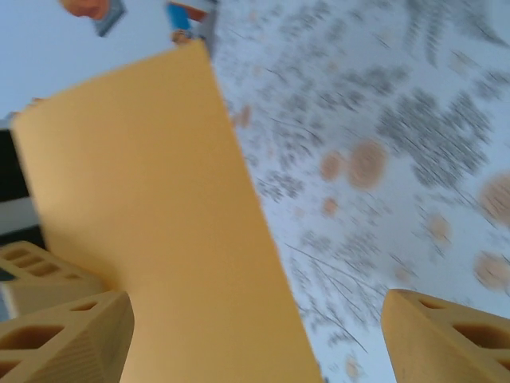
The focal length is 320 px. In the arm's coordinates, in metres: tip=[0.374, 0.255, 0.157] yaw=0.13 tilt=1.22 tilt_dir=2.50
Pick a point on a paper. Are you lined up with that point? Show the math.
Paper: pixel (151, 223)
Going straight down, the gripper lands: right of the image
Error right in the image ≈ -0.056 m
Error up in the image ≈ 0.030 m
Image right, in the arm's axes = (cos(yaw), sin(yaw)) = (cos(0.13), sin(0.13)) = (0.992, 0.130)
Image up, in the arm's axes = (-sin(yaw), cos(yaw)) = (-0.130, 0.992)
Move = error right · image right + error up · image up = -0.056 · (0.992, 0.130) + 0.030 · (-0.130, 0.992) = (-0.059, 0.022) m
Goal = tip + move = (0.374, 0.255) + (-0.059, 0.022) = (0.315, 0.277) m
Distance to move = √((-0.059)² + 0.022²) = 0.063 m
Lined up (within 0.02 m)? 0.063 ≥ 0.02, so no
